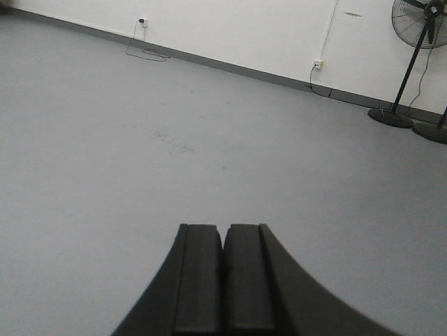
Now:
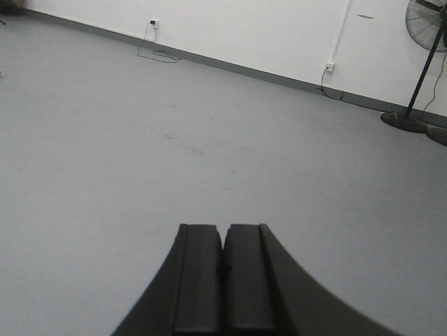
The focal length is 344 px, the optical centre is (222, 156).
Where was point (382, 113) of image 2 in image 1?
[369, 109]
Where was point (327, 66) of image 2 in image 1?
[316, 63]
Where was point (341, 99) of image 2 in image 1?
[329, 95]
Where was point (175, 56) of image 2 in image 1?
[165, 54]
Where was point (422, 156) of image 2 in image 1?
[409, 151]
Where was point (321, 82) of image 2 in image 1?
[310, 80]
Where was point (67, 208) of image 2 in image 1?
[60, 207]
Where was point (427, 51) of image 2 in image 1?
[413, 48]
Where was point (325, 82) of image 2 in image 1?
[314, 80]
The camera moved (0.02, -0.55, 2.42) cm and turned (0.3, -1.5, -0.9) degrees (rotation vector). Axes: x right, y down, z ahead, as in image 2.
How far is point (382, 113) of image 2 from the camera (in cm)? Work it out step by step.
Match in image 1: (369, 109)
Lens distortion: small
With the camera's turn undone = (369, 109) rotated by (-0.3, 1.5, 0.9) degrees = (380, 113)
Disparity in x = 380 - 382 = -2 px, too small to triangulate
Depth by eye: about 331.2 cm
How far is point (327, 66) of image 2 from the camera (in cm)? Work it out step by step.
Match in image 1: (316, 63)
Lens distortion: small
With the camera's turn undone = (316, 63) rotated by (-0.3, 1.5, 0.9) degrees = (327, 66)
Disparity in x = 327 - 327 = 0 px, too small to triangulate
Depth by eye: about 342.6 cm
